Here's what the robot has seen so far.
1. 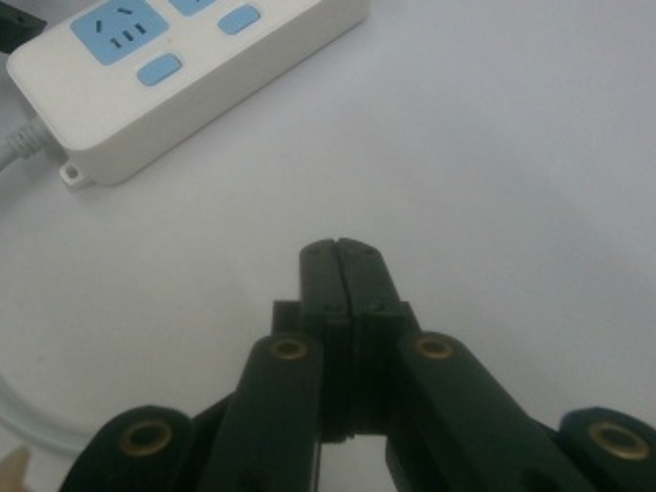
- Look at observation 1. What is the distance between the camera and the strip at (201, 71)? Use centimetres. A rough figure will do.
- 18 centimetres.
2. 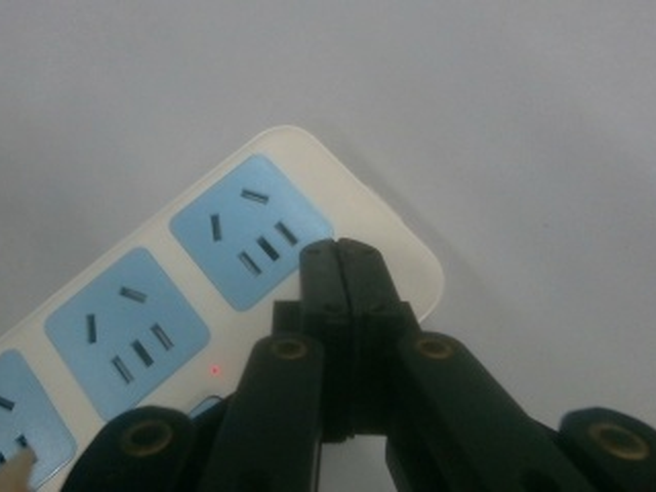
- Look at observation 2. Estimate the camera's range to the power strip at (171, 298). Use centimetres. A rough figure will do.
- 12 centimetres.
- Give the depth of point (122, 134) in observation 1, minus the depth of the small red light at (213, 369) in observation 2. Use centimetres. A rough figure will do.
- 6 centimetres.
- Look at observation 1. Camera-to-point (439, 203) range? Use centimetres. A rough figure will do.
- 19 centimetres.
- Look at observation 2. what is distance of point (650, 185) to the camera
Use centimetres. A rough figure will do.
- 16 centimetres.
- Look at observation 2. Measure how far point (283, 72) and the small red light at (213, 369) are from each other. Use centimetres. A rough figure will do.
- 12 centimetres.
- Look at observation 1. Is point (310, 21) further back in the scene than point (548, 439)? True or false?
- True.
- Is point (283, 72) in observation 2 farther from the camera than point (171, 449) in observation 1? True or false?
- True.
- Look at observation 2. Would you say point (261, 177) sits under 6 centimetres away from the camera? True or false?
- False.
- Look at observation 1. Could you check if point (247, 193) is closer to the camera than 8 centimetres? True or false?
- False.
